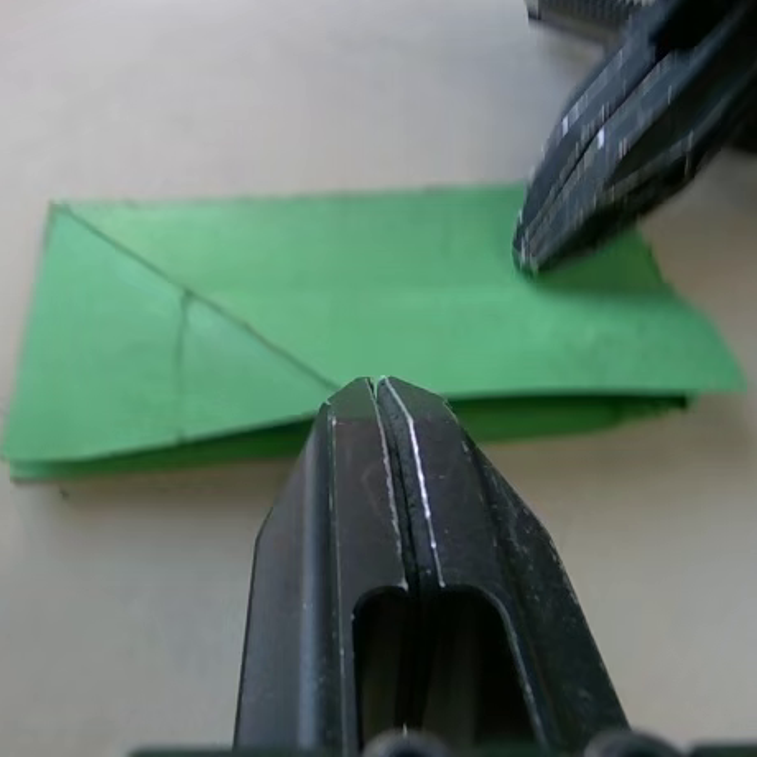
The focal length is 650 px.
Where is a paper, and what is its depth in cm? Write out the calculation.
Position in the image: (196, 328)
Edges: (26, 343), (668, 289)
Size in pixels = √((668 - 26)² + (343 - 289)²) = 644 px
Real size ≈ 12.9 cm
Distance = focal length × real size / size in pixels = 650 × 12.9 / 644 = 13.0 cm
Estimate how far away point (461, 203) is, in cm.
14.9
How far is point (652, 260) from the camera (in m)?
0.141
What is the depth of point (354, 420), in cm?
7.4
